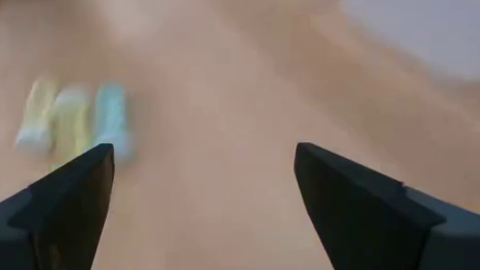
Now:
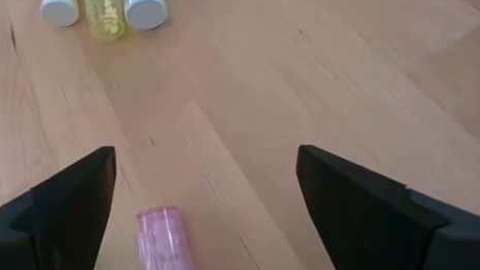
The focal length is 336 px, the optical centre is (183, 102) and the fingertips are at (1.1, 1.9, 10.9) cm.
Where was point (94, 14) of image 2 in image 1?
[66, 144]
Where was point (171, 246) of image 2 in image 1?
out of view
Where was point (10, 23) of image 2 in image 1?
out of view
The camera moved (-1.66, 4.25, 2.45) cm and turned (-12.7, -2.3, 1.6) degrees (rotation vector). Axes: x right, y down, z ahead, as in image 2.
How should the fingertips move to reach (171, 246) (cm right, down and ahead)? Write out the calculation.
Same point in image 1: out of view, so can't triangulate
Estimated depth ≈ 16.1 cm
Right of the camera = (x - centre x) × depth / focal length = (171 - 183) × 16.1 / 336 = -0.6 cm
Down from the camera = (y - centre y) × depth / focal length = (246 - 102) × 16.1 / 336 = 6.9 cm
From the fingertips = (right, down, depth) - fingertips = (-0.6, 6.9, 16.1) - (1.1, 1.9, 10.9) = (-1.7, 5.0, 5.2) cm
Between the fingers? no
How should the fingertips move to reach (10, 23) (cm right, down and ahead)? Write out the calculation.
Same point in image 1: out of view, so can't triangulate
Estimated depth ≈ 29.0 cm
Right of the camera ≈ -15.1 cm
Down from the camera ≈ -6.9 cm
From the fingertips = (right, down, depth) - fingertips = (-15.1, -6.9, 29.0) - (1.1, 1.9, 10.9) = (-16.2, -8.8, 18.1) cm
Between the fingers? no
